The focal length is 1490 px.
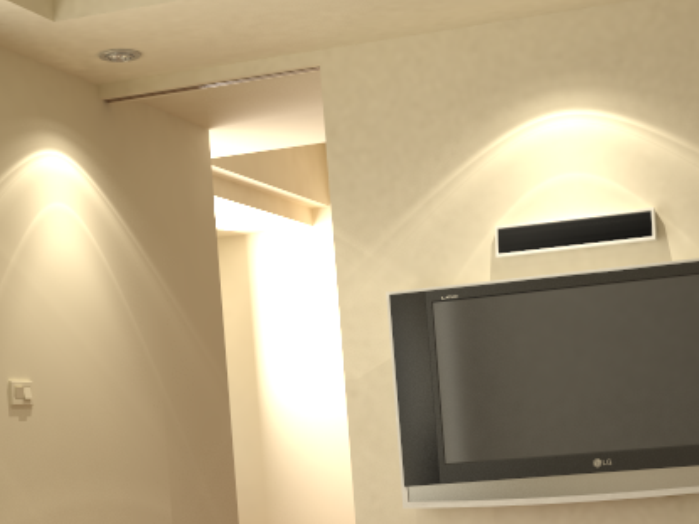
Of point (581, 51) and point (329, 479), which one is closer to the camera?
point (581, 51)

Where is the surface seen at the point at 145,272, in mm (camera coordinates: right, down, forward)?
(-800, 46, 6021)

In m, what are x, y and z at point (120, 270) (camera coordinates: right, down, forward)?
(-0.87, 0.04, 5.83)

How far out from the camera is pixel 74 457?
211 inches

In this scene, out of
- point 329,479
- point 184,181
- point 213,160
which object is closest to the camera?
point 184,181

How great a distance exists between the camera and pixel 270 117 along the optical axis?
21.5 feet

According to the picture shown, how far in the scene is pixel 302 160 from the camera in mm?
8680

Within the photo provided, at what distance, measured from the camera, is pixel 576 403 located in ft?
16.3

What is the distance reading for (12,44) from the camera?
5.25 meters

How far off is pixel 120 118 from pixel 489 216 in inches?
63.1

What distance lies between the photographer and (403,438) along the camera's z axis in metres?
5.18

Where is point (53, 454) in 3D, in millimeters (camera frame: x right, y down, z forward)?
(-1020, 666, 5223)

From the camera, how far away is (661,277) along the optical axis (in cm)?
491

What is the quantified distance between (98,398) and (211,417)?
922 mm

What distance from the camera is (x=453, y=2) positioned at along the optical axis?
506 cm

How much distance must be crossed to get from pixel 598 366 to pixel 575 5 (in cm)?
124

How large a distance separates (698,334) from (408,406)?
1.04 meters

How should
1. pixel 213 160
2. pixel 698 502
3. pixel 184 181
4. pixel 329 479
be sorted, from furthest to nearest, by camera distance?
pixel 329 479, pixel 213 160, pixel 184 181, pixel 698 502

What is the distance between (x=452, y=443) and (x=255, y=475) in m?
4.06

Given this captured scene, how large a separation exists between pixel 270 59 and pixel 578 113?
3.87 ft

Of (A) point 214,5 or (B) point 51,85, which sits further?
(B) point 51,85

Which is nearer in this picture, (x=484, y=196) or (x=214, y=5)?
(x=214, y=5)

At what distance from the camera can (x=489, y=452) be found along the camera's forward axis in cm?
507
